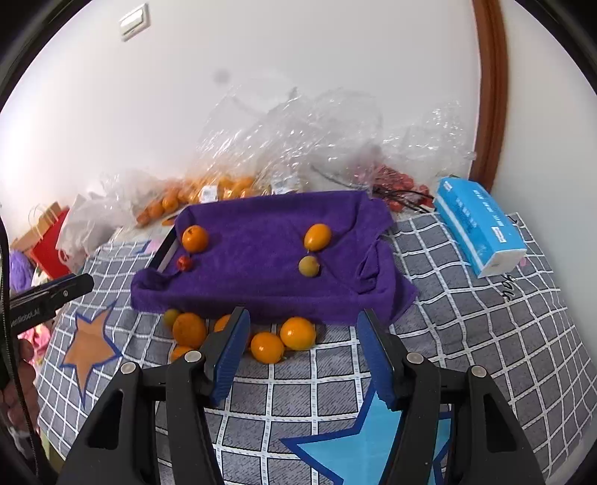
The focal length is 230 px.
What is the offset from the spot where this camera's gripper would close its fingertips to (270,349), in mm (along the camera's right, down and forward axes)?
(-32, 53, 73)

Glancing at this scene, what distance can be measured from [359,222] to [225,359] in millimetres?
288

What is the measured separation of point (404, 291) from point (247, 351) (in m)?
0.183

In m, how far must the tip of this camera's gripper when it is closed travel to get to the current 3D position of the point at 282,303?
0.097

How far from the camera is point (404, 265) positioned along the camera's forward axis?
0.279 metres

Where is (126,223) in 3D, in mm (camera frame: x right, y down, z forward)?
(-380, -66, 385)

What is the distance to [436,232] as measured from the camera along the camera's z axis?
0.295m

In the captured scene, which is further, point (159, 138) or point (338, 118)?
point (159, 138)

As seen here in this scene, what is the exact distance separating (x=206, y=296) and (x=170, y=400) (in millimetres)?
198

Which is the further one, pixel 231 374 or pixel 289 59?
pixel 289 59

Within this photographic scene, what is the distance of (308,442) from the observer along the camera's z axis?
14.6cm

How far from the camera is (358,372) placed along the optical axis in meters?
0.192

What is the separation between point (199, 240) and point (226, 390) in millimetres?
295

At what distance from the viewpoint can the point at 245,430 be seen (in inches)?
6.22

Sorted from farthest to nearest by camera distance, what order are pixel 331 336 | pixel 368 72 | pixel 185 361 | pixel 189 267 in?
pixel 368 72 > pixel 189 267 > pixel 331 336 > pixel 185 361

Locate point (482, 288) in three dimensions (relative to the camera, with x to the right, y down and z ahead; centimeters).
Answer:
(22.9, 4.5, 22.6)

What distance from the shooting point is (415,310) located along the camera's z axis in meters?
0.227

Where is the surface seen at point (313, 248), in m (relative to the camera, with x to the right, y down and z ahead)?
(0.014, -0.007, 0.300)

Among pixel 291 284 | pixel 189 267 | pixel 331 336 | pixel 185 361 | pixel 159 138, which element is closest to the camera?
pixel 185 361

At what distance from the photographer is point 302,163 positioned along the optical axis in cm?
35.4

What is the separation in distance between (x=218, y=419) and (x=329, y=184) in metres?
0.369

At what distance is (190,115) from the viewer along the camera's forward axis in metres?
0.403

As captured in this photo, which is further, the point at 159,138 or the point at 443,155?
the point at 159,138

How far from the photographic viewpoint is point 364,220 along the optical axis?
317 millimetres

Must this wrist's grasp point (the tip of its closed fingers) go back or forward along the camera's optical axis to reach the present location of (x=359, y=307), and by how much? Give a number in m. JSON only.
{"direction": "forward", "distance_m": 0.086}

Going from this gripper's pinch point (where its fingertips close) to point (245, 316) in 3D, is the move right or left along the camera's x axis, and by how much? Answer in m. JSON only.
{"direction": "left", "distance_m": 0.028}

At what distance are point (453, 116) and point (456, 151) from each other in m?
0.072
